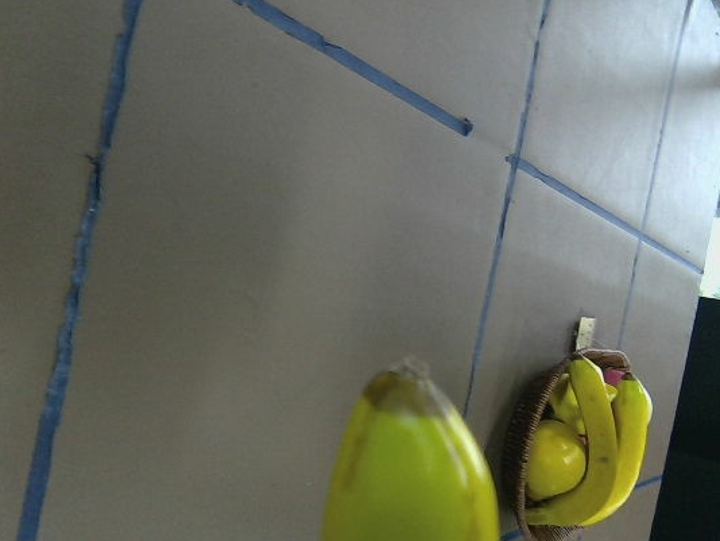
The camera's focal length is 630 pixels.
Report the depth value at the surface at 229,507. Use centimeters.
The camera is 39.8 centimeters from the surface at 229,507.
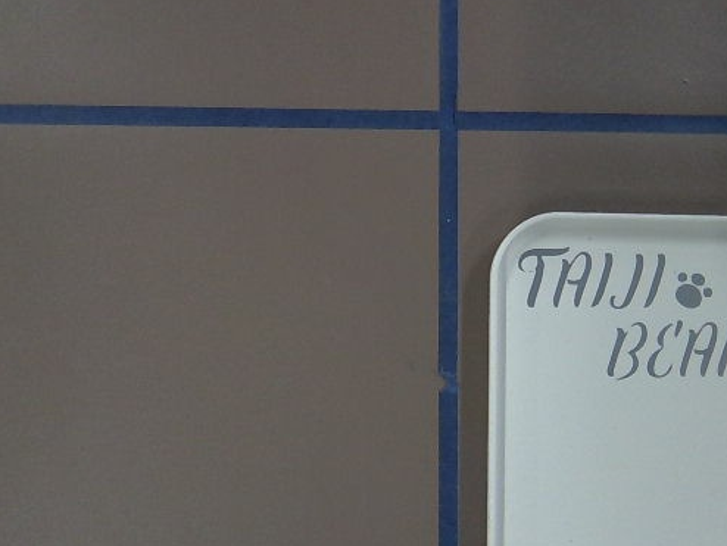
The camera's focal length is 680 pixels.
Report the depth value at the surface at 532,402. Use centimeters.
The camera is 35.7 centimeters from the surface at 532,402.
